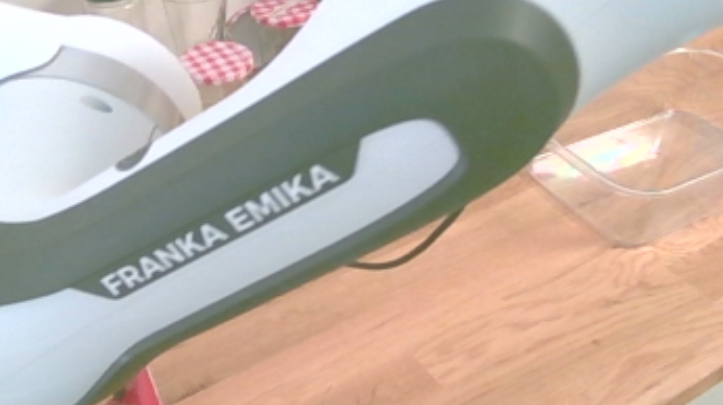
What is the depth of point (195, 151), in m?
0.24
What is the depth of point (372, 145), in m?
0.22
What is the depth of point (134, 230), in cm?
24.3
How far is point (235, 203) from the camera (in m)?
0.23
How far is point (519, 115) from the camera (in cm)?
21.9
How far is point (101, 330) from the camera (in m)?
0.27
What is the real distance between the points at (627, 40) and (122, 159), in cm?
18.3
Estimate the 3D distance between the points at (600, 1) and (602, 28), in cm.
0.8
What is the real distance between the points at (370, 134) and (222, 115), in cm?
4.5
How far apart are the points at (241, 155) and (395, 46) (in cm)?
5.1
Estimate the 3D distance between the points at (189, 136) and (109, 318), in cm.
6.7
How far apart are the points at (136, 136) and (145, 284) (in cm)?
9.1
